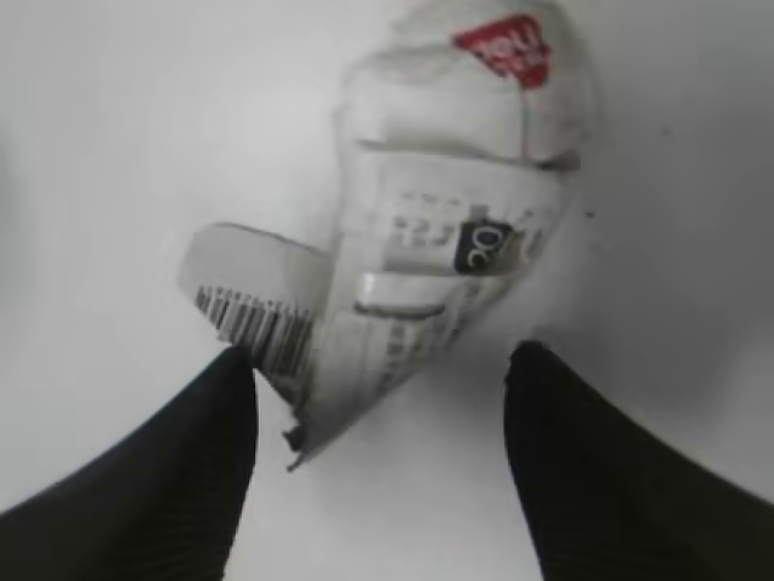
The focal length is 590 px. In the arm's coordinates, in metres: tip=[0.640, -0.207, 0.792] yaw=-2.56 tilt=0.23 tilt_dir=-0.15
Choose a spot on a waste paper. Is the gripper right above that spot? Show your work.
Waste paper: pixel (423, 217)
Going straight down, the gripper lands at: (387, 382)
Error right in the picture ≈ 0.006 m
Error up in the picture ≈ 0.035 m
Picture right, in the arm's axes = (cos(yaw), sin(yaw)) = (cos(-2.56), sin(-2.56)) = (-0.836, -0.549)
Picture up, in the arm's axes = (-sin(yaw), cos(yaw)) = (0.549, -0.836)
Move = error right × picture right + error up × picture up = 0.006 × (-0.836, -0.549) + 0.035 × (0.549, -0.836) = (0.014, -0.033) m
New position = tip + move = (0.640, -0.207) + (0.014, -0.033) = (0.654, -0.240) m
Length of the move = √(0.014² + (-0.033)²) = 0.036 m
Lined up (within 0.02 m)? 0.036 ≥ 0.02, so no
